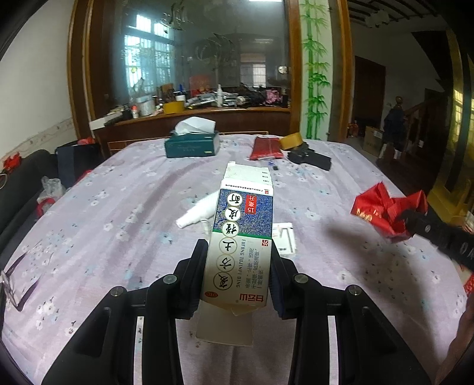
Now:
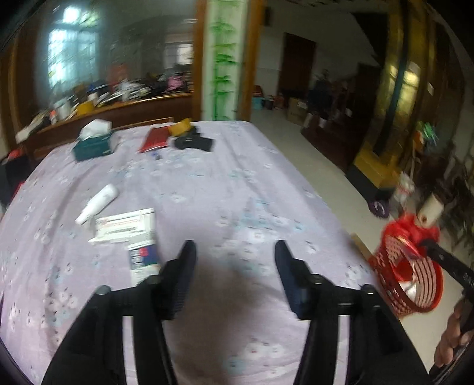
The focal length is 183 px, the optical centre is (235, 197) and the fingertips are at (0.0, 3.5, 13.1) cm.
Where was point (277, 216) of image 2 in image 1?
[407, 245]
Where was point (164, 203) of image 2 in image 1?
[301, 218]
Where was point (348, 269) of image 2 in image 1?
[457, 299]
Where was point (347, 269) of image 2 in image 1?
[457, 299]
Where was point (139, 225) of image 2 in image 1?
[280, 241]
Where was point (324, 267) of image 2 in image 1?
[444, 296]
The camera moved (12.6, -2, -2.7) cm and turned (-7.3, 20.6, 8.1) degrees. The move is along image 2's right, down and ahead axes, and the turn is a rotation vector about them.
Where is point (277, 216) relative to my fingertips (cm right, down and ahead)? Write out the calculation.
In image 1: (407, 245)
Lens distortion: too large to triangulate
Depth by eye ~ 29.8 cm
Right of the camera ~ 6.9 cm
Down from the camera ~ 3.3 cm
From the fingertips = (right, down, depth) - fingertips = (6.9, 3.3, 29.8) - (0.0, 3.5, 13.1) = (6.9, -0.2, 16.7) cm
Between the fingers? no
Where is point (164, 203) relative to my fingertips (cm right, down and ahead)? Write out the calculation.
In image 1: (301, 218)
Lens distortion: too large to triangulate
Depth by eye ~ 30.5 cm
Right of the camera ~ -12.6 cm
Down from the camera ~ 1.1 cm
From the fingertips = (right, down, depth) - fingertips = (-12.6, 1.1, 30.5) - (0.0, 3.5, 13.1) = (-12.6, -2.4, 17.4) cm
Between the fingers? no
